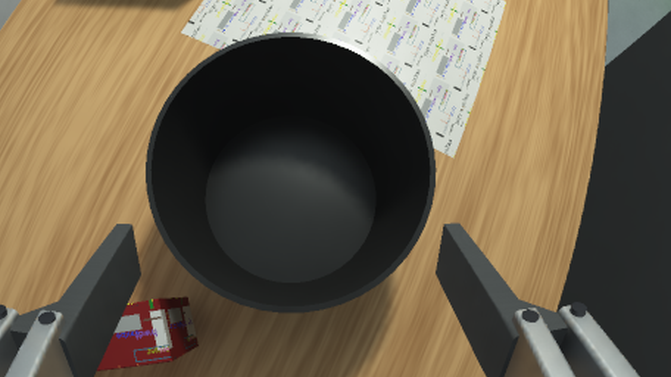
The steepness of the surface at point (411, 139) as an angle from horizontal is 86 deg.
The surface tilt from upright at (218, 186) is 90 deg.
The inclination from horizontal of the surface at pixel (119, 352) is 0 deg.
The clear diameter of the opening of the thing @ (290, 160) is 18.0 centimetres.
